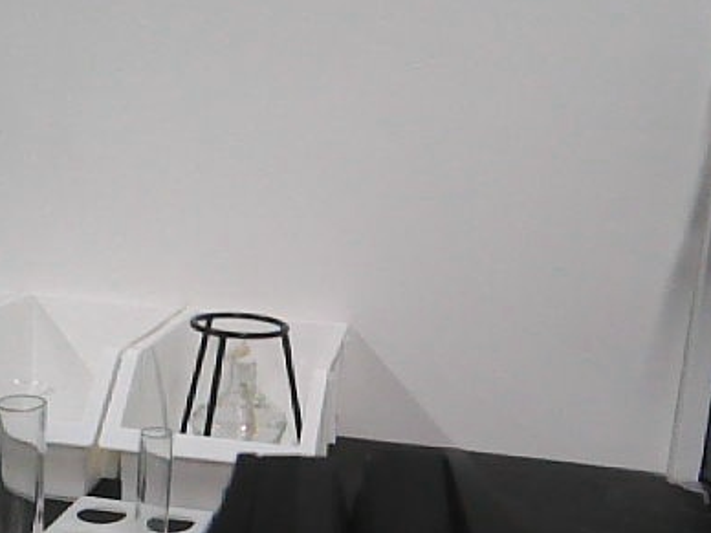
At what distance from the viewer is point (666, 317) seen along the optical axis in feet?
2.754

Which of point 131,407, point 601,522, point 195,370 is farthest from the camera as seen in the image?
point 195,370

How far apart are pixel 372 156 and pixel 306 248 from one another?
10.6 cm

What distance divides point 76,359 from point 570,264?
1.559ft

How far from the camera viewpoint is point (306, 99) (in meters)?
0.836

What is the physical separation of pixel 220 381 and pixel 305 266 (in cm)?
17.8

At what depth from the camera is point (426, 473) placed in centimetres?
11.0

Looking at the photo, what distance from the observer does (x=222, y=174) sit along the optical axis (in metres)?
0.850

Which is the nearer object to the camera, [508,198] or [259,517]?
[259,517]

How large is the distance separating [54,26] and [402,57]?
32.2 centimetres

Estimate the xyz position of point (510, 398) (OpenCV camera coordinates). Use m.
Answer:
(0.147, 0.126, 0.860)

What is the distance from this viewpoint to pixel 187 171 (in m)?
0.852

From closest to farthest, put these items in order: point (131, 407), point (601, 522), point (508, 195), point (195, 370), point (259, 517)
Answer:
point (259, 517)
point (131, 407)
point (601, 522)
point (195, 370)
point (508, 195)

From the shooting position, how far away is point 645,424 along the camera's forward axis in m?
0.854

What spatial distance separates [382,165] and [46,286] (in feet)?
1.127

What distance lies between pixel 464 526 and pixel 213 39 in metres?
0.785

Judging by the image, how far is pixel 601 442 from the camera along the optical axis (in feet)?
2.819

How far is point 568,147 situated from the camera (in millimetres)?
826

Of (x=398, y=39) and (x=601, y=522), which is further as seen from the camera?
(x=398, y=39)

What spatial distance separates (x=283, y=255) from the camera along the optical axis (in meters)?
0.856

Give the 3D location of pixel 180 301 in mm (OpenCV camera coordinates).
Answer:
(-168, 34, 869)

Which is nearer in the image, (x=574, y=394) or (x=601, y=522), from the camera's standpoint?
(x=601, y=522)

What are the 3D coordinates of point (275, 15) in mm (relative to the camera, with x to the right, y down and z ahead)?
(-72, -228, 828)
